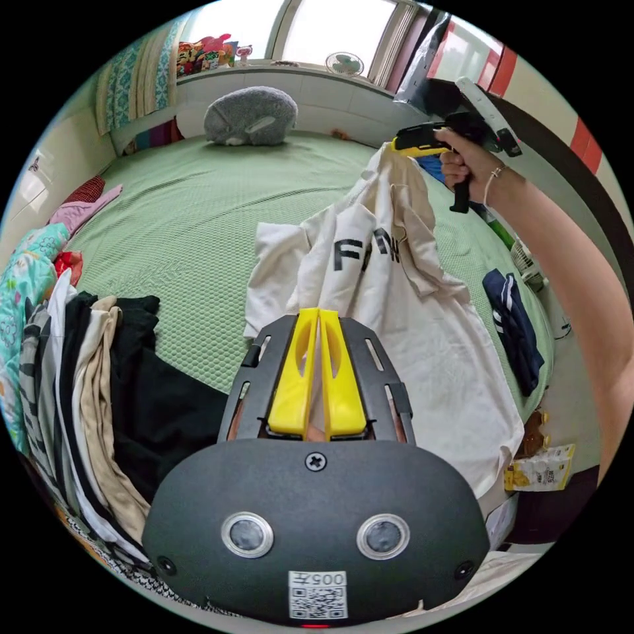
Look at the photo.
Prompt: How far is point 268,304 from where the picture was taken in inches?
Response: 9.5 inches.

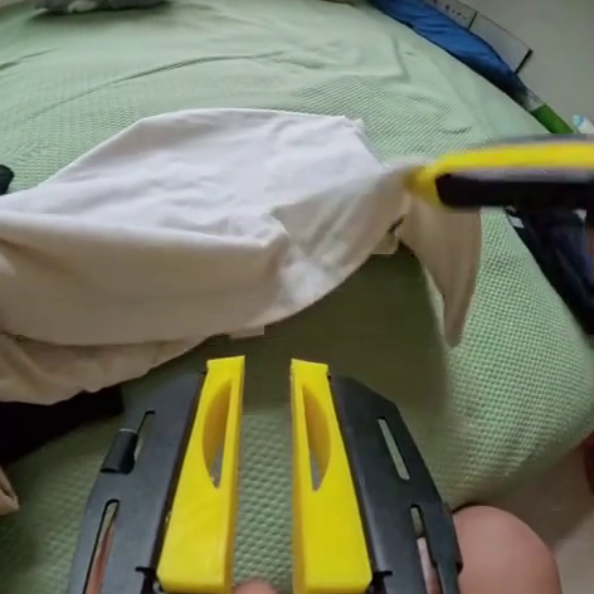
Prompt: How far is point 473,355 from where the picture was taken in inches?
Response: 14.2 inches.

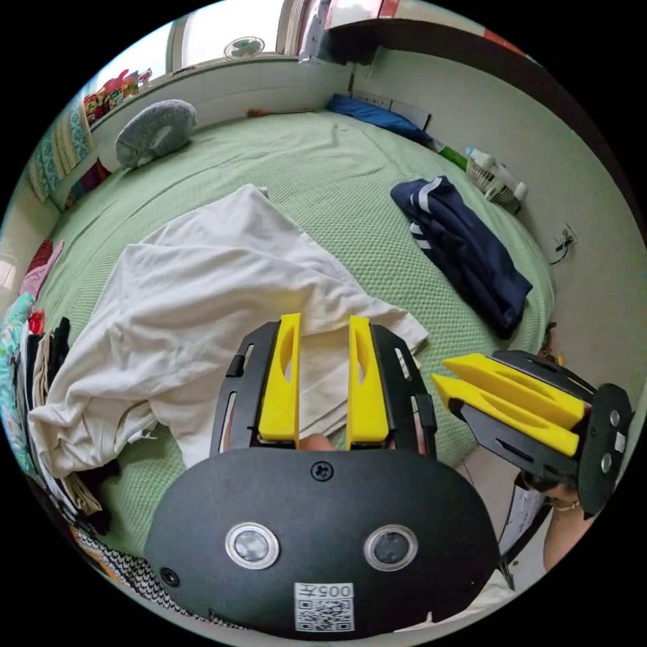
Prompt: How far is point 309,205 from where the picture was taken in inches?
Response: 11.5 inches.

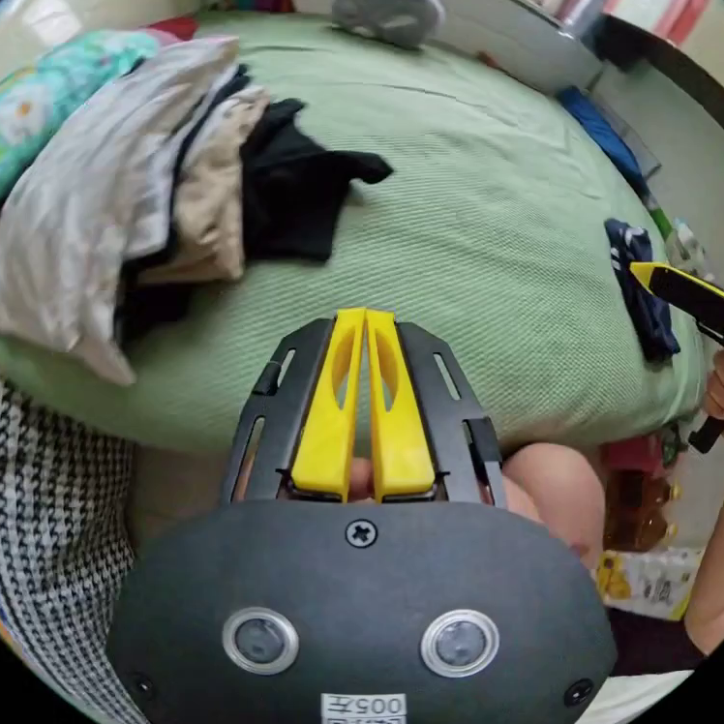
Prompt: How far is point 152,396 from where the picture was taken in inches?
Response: 9.4 inches.

